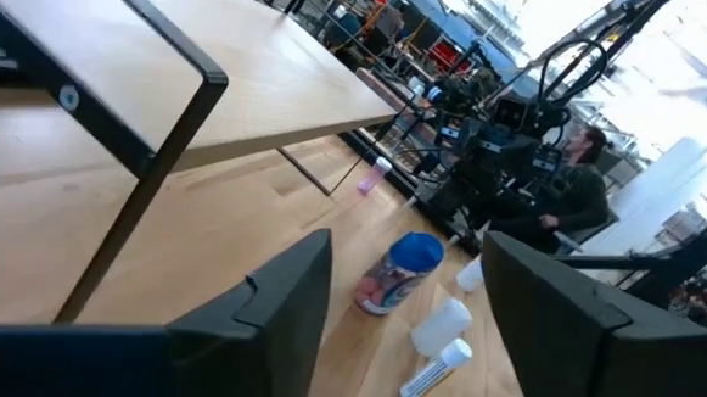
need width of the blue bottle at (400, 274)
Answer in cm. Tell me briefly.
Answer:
The width across the blue bottle at (400, 274) works out to 4.5 centimetres.
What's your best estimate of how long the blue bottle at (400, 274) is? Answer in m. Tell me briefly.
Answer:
The span of the blue bottle at (400, 274) along its longest direction is 0.103 metres.
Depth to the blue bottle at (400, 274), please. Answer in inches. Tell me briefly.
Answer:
The blue bottle at (400, 274) appears at a camera distance of 14.6 inches.
